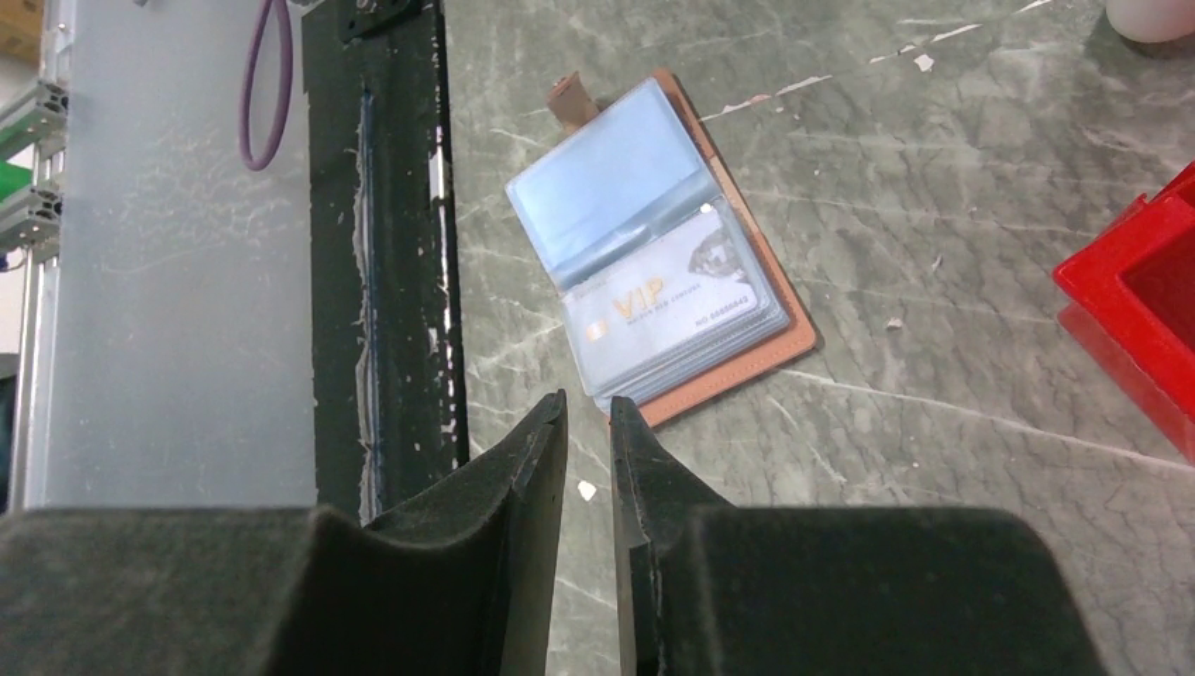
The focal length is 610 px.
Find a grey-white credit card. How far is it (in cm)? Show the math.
Position in the image: (674, 292)
Edges: (576, 354), (743, 250)
Span in the image = sqrt((743 - 576)**2 + (354 - 250)**2) = 197 px
Actual span ~ 9.2 cm
Distance from the camera = focal length * actual span / span in the image = 610 * 9.2 / 197 = 28.5 cm
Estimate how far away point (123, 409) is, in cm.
51.5
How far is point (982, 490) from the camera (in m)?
0.227
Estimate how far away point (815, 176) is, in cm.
27.0
